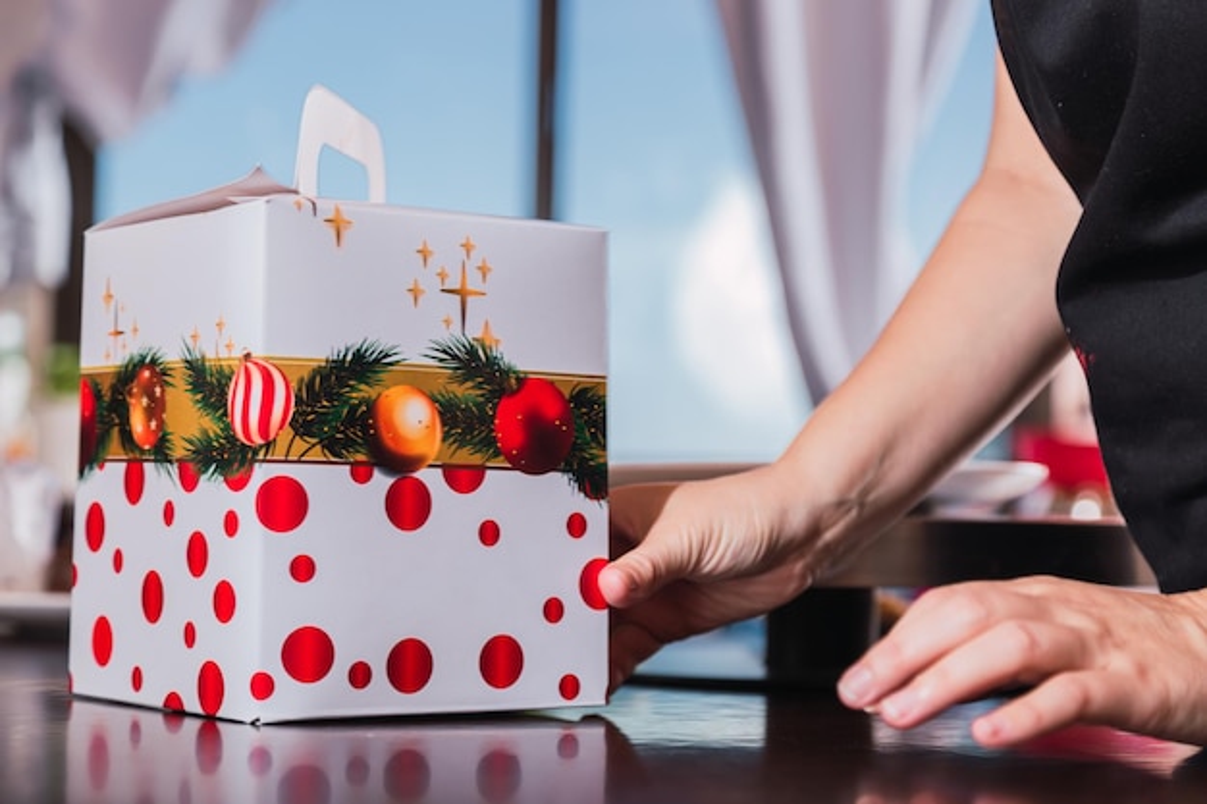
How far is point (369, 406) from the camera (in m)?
1.338
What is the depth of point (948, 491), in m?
2.000
